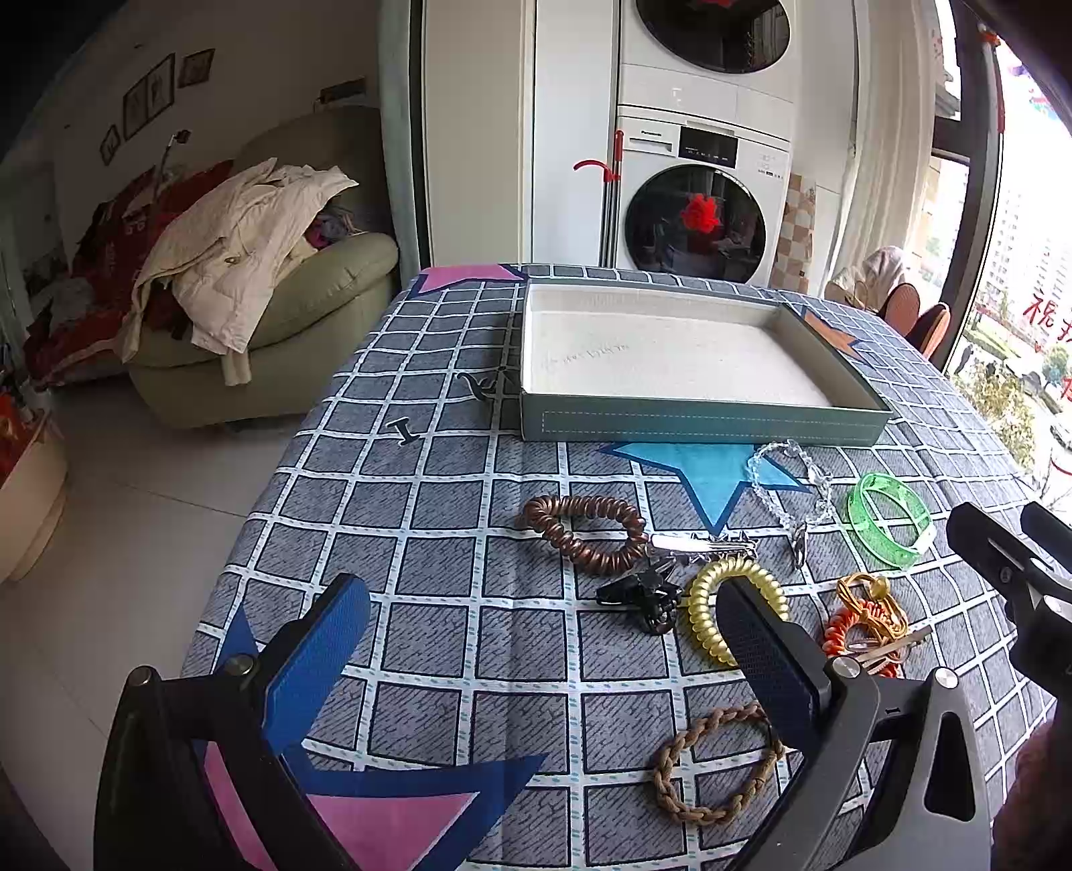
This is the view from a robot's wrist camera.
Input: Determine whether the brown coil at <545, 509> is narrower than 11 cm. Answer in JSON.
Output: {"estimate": true}
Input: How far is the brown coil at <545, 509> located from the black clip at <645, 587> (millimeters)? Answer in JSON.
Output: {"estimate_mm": 63}
